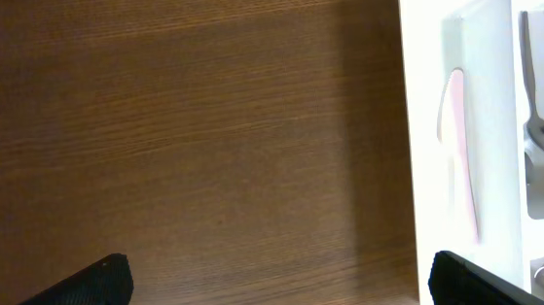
The estimated distance from the spot at pixel (419, 228) to the tray at (499, 138) is 10.7 cm.
The range from the camera to the tray at (499, 138) is 27.0 cm.
The z-distance from the camera to the spot at pixel (165, 214) is 30.0 cm.
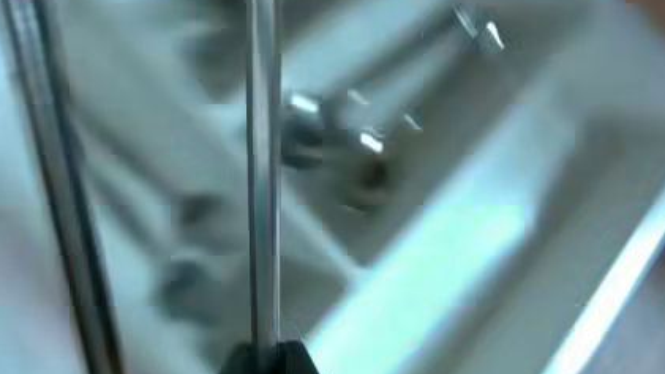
The estimated distance from the spot at pixel (552, 183) to the spot at pixel (0, 29) is 33.2 cm.
The range from the camera to the spot at pixel (552, 183) is 35.4 cm.
The z-distance from the camera to the spot at pixel (657, 76) is 36.0 cm.
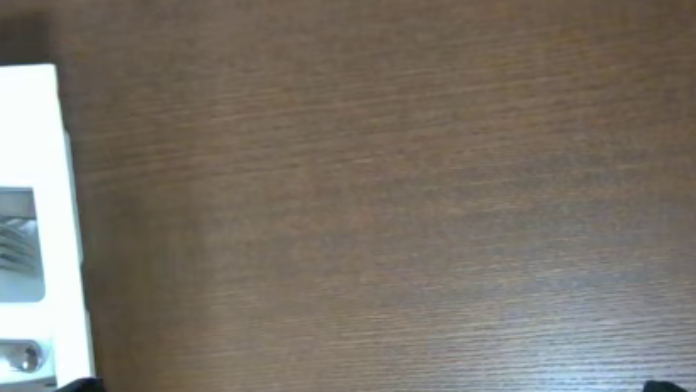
The estimated distance from the tray at (66, 296) to the spot at pixel (257, 161) is 11.8 cm.
The range from the camera to the tray at (66, 296) is 27.6 cm.
The z-distance from the camera to the spot at pixel (296, 137) is 30.5 cm.
